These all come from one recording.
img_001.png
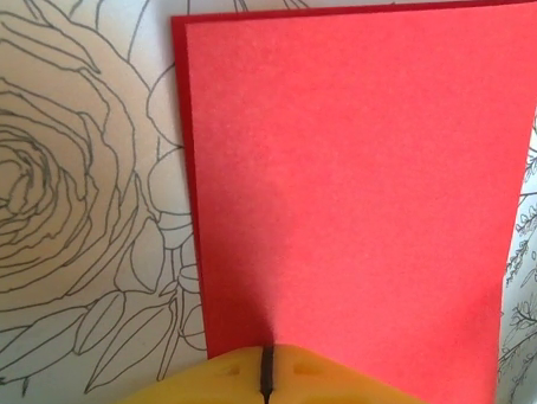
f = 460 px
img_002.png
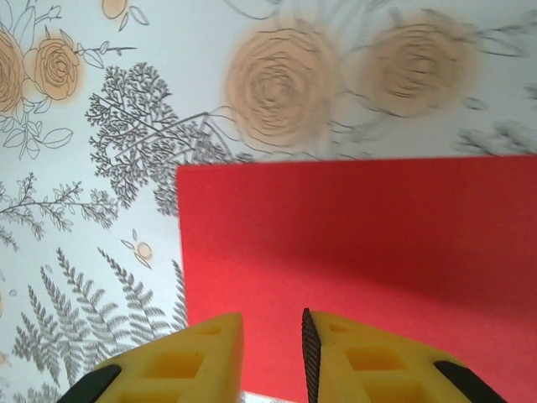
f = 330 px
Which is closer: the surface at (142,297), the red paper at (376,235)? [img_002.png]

The red paper at (376,235) sits closer.

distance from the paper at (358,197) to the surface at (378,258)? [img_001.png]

Best guess: 1.8cm.

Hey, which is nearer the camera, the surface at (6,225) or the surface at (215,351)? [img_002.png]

It looks like the surface at (215,351) is nearer.

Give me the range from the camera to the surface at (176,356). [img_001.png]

Looks like 8.0cm.

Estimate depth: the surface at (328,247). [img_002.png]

Approximately 11.5cm.

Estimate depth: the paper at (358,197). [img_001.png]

9.2cm or so.

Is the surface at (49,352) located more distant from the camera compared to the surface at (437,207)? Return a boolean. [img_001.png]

false

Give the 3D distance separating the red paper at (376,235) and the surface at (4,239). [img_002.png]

My estimate is 19.8cm.

